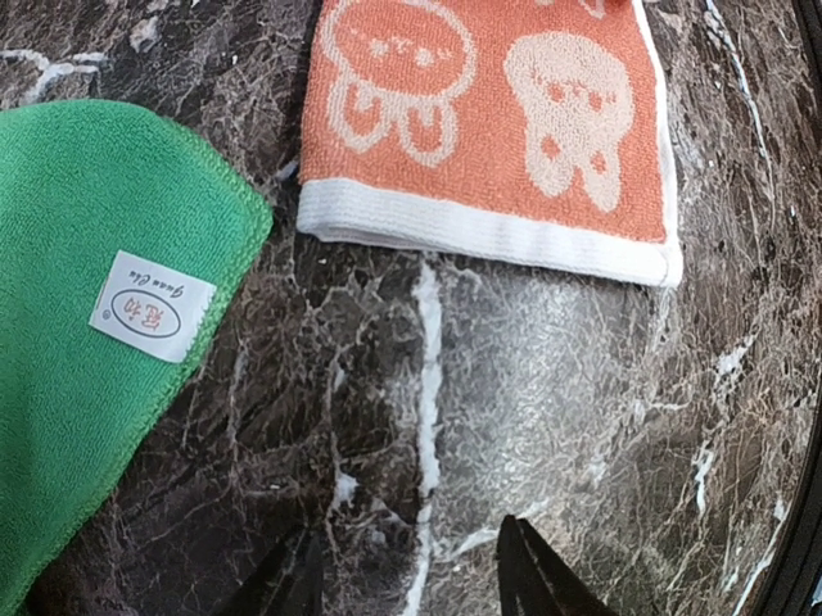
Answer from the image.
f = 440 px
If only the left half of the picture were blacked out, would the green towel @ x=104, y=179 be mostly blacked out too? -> yes
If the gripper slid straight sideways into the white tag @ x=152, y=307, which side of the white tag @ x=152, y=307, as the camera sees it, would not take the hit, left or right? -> left
